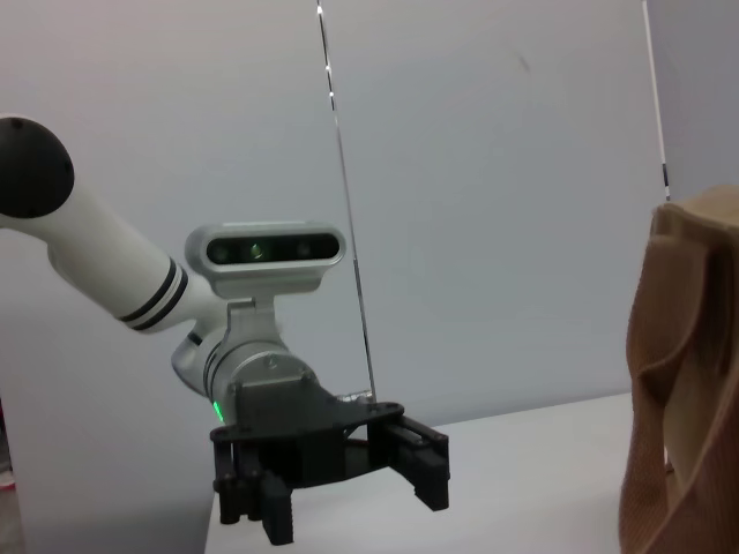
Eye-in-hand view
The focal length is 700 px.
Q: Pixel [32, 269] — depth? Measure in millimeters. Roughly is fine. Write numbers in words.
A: Seven hundred ninety millimetres.
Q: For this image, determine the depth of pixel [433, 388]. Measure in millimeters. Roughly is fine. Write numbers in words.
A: Eight hundred sixty-four millimetres.
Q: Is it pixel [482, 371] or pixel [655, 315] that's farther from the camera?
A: Pixel [482, 371].
